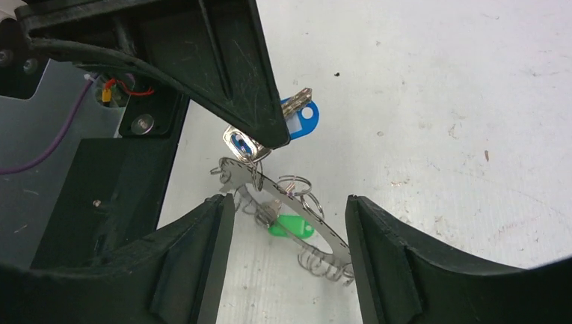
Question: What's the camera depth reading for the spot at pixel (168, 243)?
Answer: 8.8 centimetres

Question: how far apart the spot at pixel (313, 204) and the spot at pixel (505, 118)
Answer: 22.8 centimetres

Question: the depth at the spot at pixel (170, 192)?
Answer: 37.1 centimetres

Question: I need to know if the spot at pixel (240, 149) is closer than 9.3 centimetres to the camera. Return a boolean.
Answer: false

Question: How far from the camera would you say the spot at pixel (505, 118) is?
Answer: 34.0 centimetres

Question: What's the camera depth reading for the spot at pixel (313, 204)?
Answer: 33.3 centimetres

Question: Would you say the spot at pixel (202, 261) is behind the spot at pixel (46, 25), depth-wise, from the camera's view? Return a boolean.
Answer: false

